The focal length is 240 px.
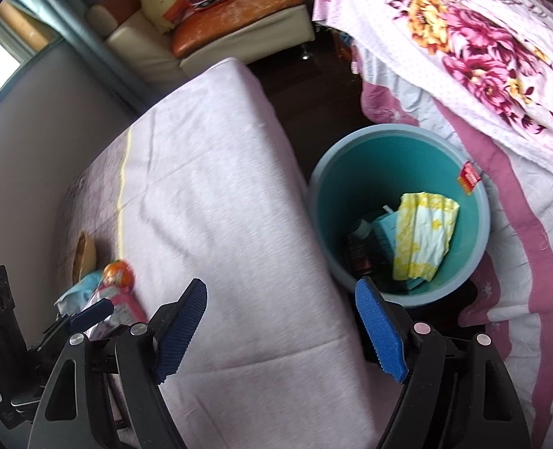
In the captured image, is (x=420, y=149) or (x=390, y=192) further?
(x=390, y=192)

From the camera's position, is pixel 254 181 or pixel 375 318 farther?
pixel 254 181

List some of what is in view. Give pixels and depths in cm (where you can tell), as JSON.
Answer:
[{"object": "sofa", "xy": [216, 30], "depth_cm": 73.7}, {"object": "yellow-white wrapper", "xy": [424, 238], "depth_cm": 29.5}, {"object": "floral quilt-covered bed", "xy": [497, 69]}, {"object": "teal bin", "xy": [474, 242], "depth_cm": 20.7}]

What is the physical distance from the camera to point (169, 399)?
0.198 meters

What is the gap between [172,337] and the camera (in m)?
0.076

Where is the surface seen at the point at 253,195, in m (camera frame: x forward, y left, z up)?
(0.244, 0.024, 0.030)

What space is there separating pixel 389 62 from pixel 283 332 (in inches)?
18.56

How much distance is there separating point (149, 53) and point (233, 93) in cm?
83.1

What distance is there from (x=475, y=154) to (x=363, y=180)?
19.5 centimetres

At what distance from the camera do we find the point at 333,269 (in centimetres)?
24.6

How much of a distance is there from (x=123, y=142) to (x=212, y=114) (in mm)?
240

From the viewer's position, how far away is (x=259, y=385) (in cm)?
17.9

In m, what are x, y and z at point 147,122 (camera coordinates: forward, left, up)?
(0.386, 0.254, 0.198)

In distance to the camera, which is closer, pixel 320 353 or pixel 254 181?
pixel 320 353

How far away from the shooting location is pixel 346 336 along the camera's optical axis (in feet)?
0.578

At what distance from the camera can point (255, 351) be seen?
0.627 feet

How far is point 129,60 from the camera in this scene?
700mm

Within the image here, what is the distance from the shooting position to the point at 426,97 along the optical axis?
33.2cm
